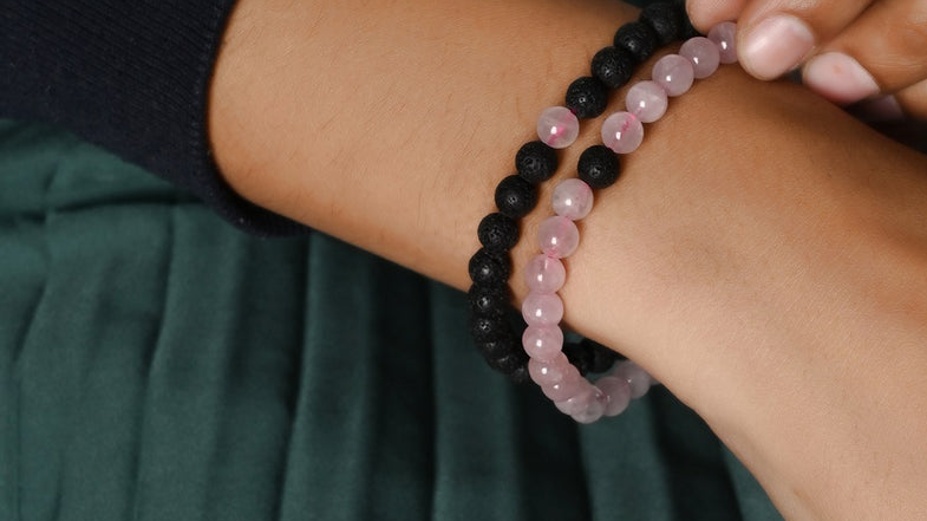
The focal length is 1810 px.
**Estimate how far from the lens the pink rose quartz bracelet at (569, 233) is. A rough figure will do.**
Roughly 0.33 m

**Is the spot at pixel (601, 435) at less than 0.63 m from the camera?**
Yes

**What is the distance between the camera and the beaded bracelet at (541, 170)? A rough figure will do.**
Roughly 0.33 m

